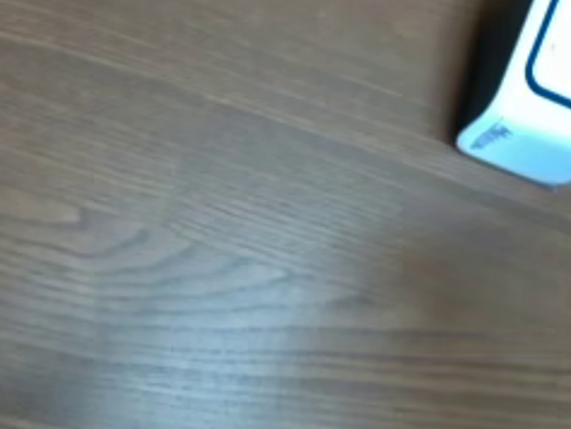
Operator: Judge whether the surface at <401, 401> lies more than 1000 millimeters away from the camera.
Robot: no
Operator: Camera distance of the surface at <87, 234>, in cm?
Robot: approx. 44.6 centimeters
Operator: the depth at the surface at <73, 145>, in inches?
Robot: approx. 17.9 inches
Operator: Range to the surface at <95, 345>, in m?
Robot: approx. 0.434 meters
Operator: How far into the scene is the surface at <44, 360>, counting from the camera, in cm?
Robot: approx. 42.4 centimeters
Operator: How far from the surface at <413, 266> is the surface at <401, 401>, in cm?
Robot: approx. 8.6 centimeters
